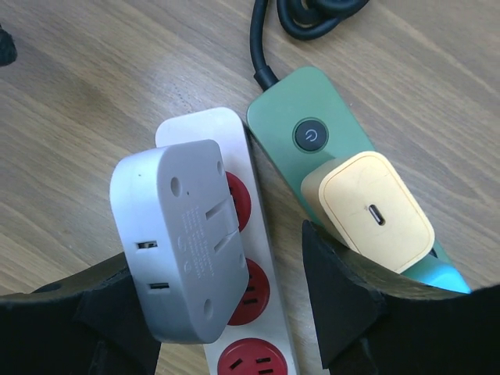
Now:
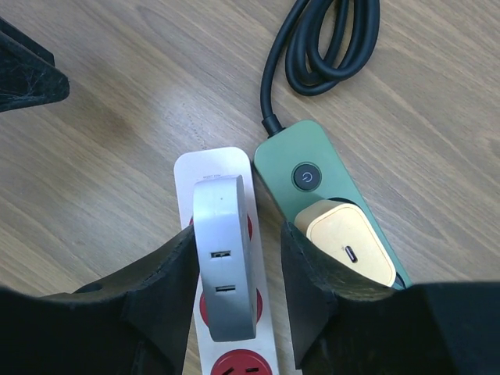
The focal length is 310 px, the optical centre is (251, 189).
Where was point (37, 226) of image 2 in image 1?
[19, 218]
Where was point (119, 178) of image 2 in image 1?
[101, 157]
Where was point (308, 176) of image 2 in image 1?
[312, 134]
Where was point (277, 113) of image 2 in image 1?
[272, 65]
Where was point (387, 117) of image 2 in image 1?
[405, 59]
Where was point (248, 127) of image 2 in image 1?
[240, 86]
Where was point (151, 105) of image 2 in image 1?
[128, 70]
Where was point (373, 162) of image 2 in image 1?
[389, 115]
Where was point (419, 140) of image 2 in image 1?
[445, 83]
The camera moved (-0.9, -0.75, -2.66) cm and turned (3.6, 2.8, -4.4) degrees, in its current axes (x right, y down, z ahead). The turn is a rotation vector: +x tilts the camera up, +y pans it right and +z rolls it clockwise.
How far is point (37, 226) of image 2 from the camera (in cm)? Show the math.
In image 1: (19, 218)
Lens distortion: small
Without the rotation = (19, 218) rotated by (-3.6, -2.8, 4.4) degrees = (-10, 220)
Disparity in x = -10 − 37 = -47 px
Pixels from centre = -10 − 251 = -261 px
Depth = (focal length × move right − pixels from centre × move ahead) ÷ disparity = (310 × (-0.9) − (-261) × (-2.66)) ÷ (-47) = (-279 − 694.26) ÷ (-47) = -973.26 ÷ (-47) = 20.7 cm
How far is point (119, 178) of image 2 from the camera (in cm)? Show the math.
In image 1: (101, 157)
Lens distortion: small
Without the rotation = (101, 157) rotated by (-3.6, -2.8, 4.4) degrees = (85, 164)
Disparity in x = 85 − 119 = -34 px
Pixels from centre = 85 − 251 = -166 px
Depth = (focal length × move right − pixels from centre × move ahead) ÷ disparity = (310 × (-0.9) − (-166) × (-2.66)) ÷ (-34) = (-279 − 441.56) ÷ (-34) = -720.56 ÷ (-34) = 21.2 cm
